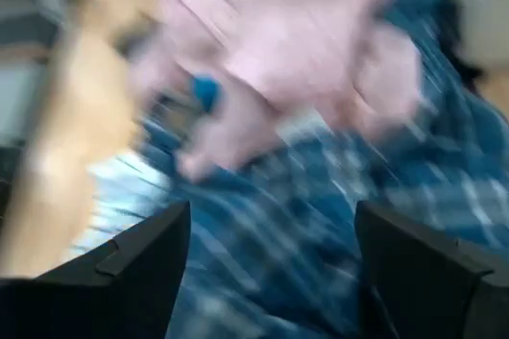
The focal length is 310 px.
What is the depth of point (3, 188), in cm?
36.1
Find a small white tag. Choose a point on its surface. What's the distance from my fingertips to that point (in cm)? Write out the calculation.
Where the fingertips would meet: pixel (276, 219), depth ~ 10.9 cm
Small white tag: pixel (300, 127), depth ~ 20.1 cm
Forward = object depth - fingertip depth = 20.1 - 10.9 = 9.2 cm
Right of the fingertips ~ 2.4 cm
Down from the fingertips ~ -4.4 cm
Straight-line distance = sqrt(forward**2 + right**2 + down**2) = sqrt(9.2**2 + 2.4**2 + (-4.4)**2) = 10.5 cm
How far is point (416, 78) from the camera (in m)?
0.196
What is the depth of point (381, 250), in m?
0.090
